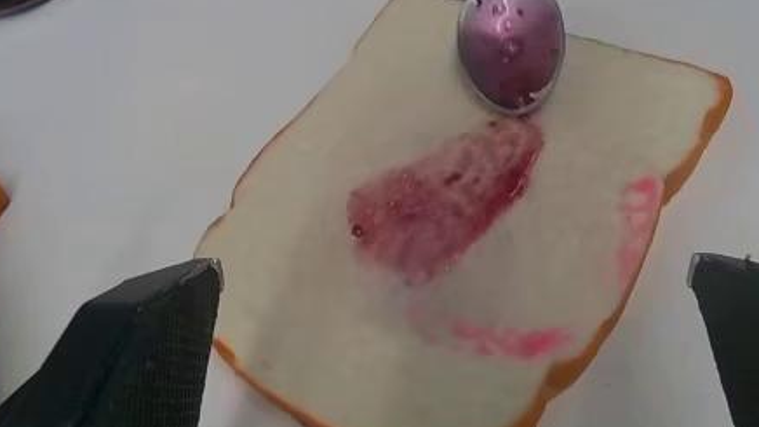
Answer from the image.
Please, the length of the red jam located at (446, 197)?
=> 50 mm
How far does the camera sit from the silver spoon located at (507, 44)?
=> 179 mm
